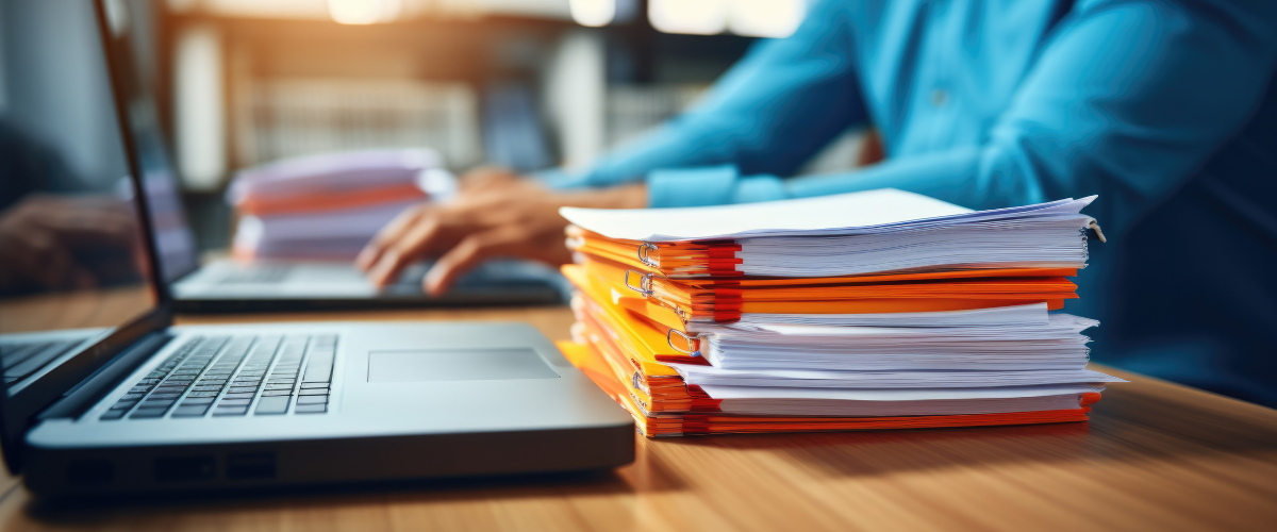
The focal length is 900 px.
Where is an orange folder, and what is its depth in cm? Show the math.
Position in the image: (828, 291)
Edge pixels: (563, 268), (1073, 295)
Size in pixels = √((1073 - 563)² + (295 - 268)²) = 511 px
Physical size ≈ 26.2 cm
Depth = focal length · physical size / size in pixels = 900 · 26.2 / 511 = 46.1 cm
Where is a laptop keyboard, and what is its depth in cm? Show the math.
Position in the image: (235, 378)
Edge pixels: (102, 416), (332, 363)
Size in pixels = √((332 - 102)² + (416 - 363)²) = 236 px
Physical size ≈ 11.8 cm
Depth = focal length · physical size / size in pixels = 900 · 11.8 / 236 = 45.0 cm
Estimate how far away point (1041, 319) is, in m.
0.478
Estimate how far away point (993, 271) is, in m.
0.471
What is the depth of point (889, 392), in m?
0.464
